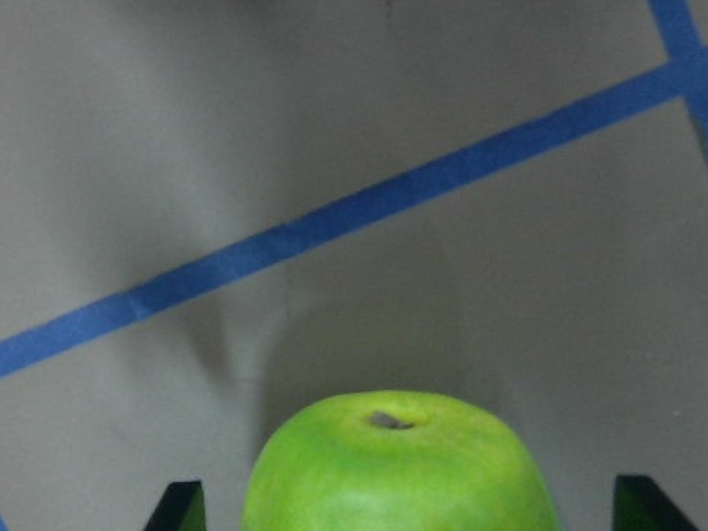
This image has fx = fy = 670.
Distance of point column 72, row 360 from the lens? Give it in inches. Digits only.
7.6
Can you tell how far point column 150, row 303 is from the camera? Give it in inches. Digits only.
7.5
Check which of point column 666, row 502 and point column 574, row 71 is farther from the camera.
point column 574, row 71
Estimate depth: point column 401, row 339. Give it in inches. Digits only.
7.7
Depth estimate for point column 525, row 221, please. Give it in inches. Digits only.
7.5
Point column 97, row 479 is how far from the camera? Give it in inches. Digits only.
7.9
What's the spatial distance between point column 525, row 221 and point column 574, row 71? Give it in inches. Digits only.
1.7
